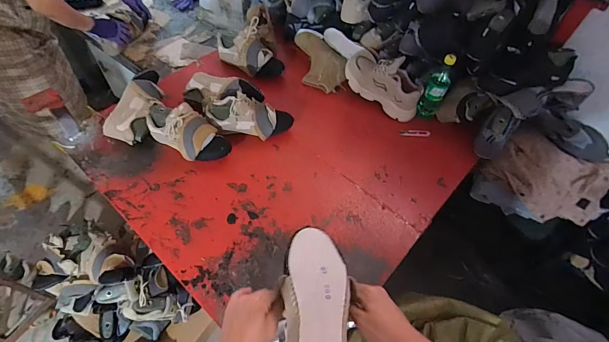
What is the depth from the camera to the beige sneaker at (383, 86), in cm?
111.6
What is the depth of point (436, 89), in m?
1.010
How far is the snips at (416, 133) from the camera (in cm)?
108.1
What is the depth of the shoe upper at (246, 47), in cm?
116.4
